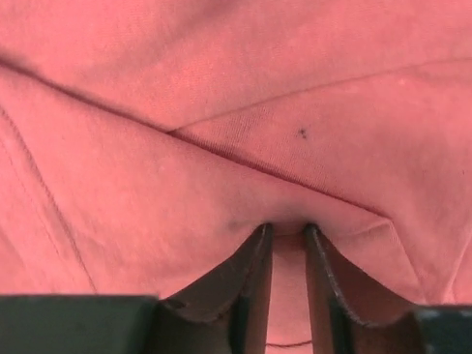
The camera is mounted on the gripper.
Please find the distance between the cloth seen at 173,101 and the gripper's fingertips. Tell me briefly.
2.5 in away.
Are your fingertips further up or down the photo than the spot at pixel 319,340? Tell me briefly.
In the photo, the fingertips appear further up.
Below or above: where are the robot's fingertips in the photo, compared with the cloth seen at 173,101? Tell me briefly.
The robot's fingertips appear below the cloth seen at 173,101 in the photo.
